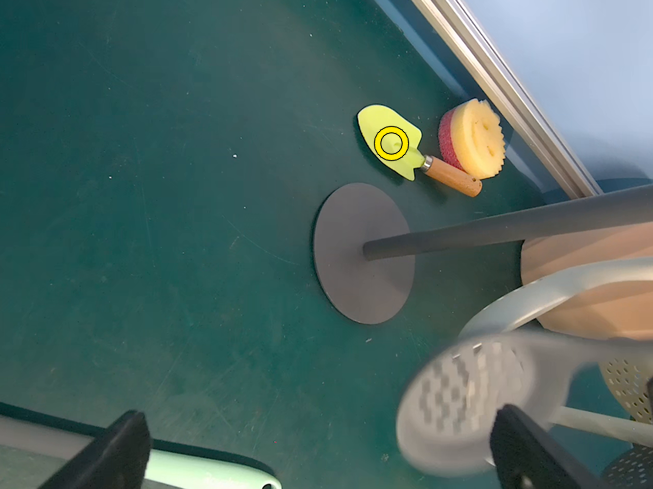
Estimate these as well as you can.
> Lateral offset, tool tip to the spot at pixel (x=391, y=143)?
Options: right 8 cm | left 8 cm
right 8 cm
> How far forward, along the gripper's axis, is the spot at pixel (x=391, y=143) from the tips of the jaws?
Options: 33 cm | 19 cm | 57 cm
33 cm
